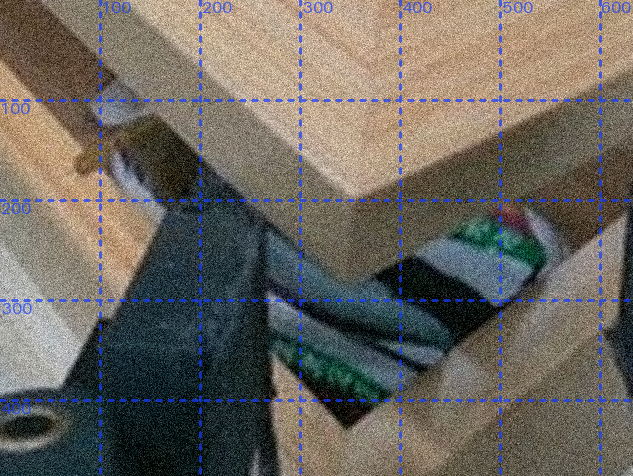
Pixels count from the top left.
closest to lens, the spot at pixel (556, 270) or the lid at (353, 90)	lid at (353, 90)
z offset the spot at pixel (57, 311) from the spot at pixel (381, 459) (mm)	111
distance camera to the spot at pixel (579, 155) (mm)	101
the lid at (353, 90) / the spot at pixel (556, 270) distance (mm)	66
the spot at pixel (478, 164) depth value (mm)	89
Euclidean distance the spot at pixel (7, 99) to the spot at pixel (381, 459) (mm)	100
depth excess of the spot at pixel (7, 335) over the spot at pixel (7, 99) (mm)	59
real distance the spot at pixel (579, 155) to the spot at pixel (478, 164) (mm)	17
